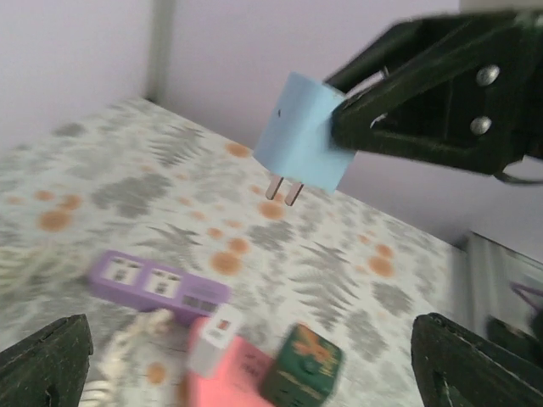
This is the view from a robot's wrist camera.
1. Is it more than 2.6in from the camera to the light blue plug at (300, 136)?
Yep
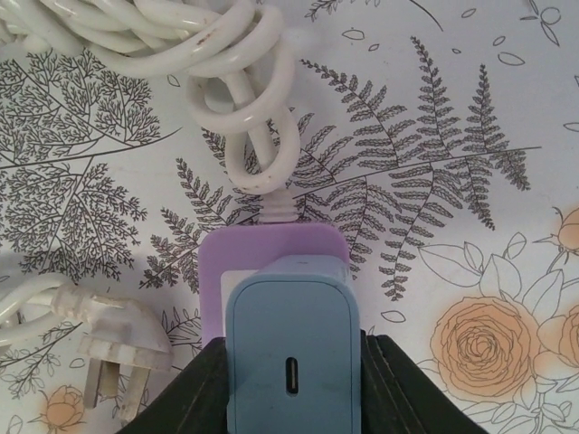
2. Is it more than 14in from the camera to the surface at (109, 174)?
Nope
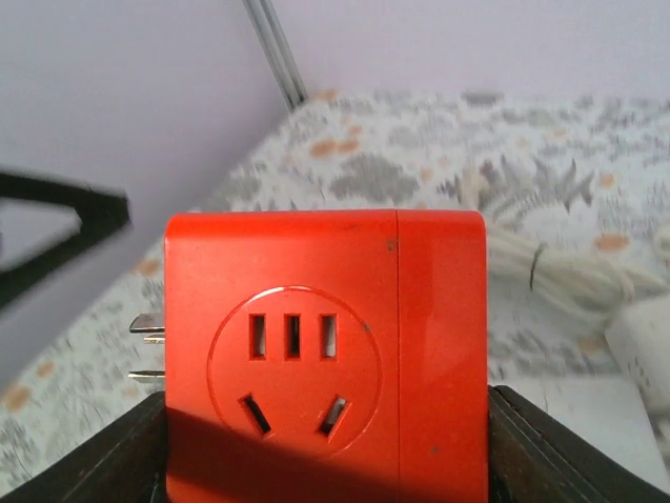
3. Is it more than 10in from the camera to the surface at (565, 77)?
Yep
